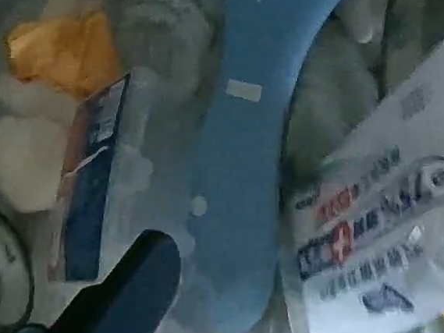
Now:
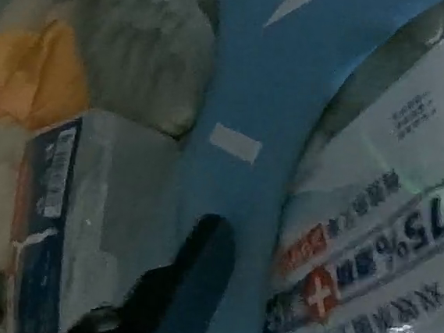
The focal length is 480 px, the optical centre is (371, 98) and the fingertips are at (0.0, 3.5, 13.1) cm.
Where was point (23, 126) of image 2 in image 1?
[71, 94]
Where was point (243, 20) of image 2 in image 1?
[242, 1]
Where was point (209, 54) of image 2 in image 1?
[205, 37]
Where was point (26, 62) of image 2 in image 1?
[72, 43]
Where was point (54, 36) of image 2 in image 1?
[93, 23]
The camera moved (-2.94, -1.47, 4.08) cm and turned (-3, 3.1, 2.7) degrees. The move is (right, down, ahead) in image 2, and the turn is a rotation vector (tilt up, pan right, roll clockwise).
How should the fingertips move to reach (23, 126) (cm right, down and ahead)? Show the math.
Same point in image 1: (71, 94)
Lens distortion: too large to triangulate
Estimated depth ≈ 11.7 cm
Right of the camera ≈ -10.6 cm
Down from the camera ≈ 0.8 cm
Offset = (right, down, depth) - fingertips = (-10.6, 0.8, 11.7) - (0.0, 3.5, 13.1) = (-10.6, -2.7, -1.4) cm
Would closing now pinch that exact spot? no
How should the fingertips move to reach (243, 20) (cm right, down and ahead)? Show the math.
Same point in image 1: (242, 1)
Lens distortion: too large to triangulate
Estimated depth ≈ 11.2 cm
Right of the camera = (x - centre x) × depth / focal length = (243 - 371) × 11.2 / 480 = -3.0 cm
Down from the camera = (y - centre y) × depth / focal length = (20 - 98) × 11.2 / 480 = -1.8 cm
Offset = (right, down, depth) - fingertips = (-3.0, -1.8, 11.2) - (0.0, 3.5, 13.1) = (-3.0, -5.3, -1.9) cm
Would closing now pinch that exact spot? no
